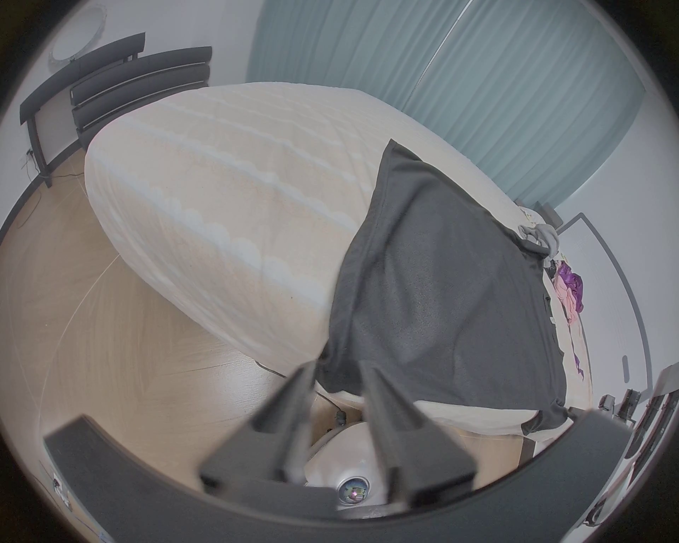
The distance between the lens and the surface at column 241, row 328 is 0.191 metres.
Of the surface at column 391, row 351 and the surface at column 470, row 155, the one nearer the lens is the surface at column 391, row 351.
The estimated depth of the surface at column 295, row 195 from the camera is 0.163 metres.
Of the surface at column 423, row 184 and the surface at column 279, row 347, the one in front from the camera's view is the surface at column 279, row 347.
